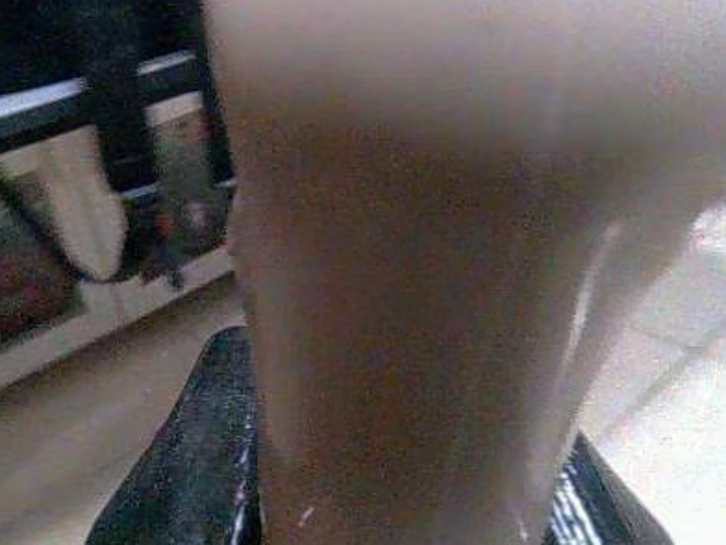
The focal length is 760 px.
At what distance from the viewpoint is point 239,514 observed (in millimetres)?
57

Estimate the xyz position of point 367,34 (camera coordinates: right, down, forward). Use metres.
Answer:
(0.000, -0.016, 0.050)

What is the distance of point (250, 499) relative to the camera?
2.29 inches

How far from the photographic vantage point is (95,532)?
62 millimetres

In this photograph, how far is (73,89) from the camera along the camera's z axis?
1.789 feet

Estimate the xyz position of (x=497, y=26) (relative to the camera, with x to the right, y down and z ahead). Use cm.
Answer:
(0.8, -1.6, 5.0)

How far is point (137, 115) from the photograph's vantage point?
1.675 feet

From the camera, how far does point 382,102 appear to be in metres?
0.050

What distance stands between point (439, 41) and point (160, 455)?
4.2 cm

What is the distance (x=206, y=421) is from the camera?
0.215 ft

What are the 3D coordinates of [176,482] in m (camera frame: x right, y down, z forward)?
(-0.015, 0.017, 0.061)

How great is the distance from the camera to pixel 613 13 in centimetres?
5.0

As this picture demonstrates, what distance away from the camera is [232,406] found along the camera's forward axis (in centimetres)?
6.7
